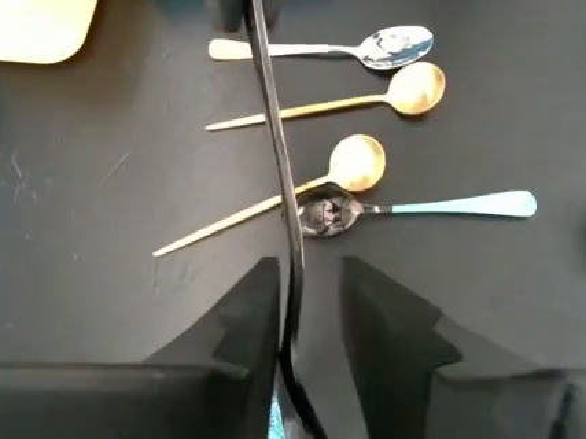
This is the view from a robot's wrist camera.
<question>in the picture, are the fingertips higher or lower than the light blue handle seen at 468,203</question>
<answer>Lower</answer>
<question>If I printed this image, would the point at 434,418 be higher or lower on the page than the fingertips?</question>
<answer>Lower</answer>
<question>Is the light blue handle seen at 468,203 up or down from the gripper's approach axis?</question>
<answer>Down</answer>
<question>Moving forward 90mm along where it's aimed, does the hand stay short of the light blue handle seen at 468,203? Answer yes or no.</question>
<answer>Yes</answer>
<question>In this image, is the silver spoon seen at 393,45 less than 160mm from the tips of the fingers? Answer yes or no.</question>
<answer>No</answer>
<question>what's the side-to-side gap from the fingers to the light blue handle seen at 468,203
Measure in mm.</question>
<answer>125mm to the right</answer>
